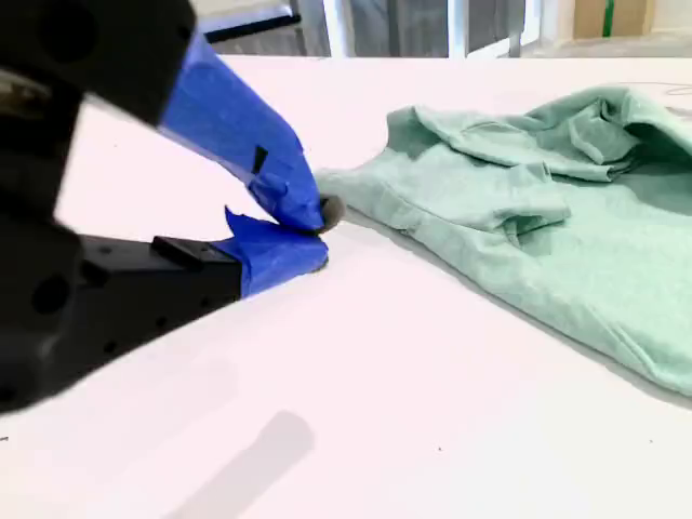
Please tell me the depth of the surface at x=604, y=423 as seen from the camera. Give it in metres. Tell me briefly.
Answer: Roughly 0.122 meters from the viewpoint.
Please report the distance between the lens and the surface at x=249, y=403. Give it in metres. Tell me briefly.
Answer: Roughly 0.143 meters from the viewpoint.
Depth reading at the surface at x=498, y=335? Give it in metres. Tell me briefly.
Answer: Roughly 0.155 meters.
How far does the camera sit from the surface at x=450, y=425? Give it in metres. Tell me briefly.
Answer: It's 0.127 meters away.
